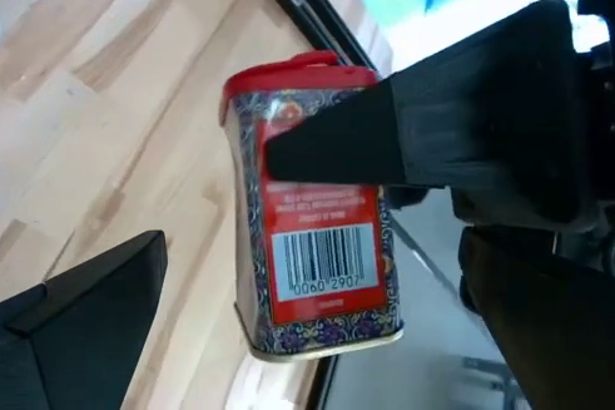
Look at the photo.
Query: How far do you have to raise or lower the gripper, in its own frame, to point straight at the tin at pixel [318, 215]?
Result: 6 mm up
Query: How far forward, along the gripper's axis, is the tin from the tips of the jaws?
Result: 9 mm
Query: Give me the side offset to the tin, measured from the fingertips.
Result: 1 mm to the left
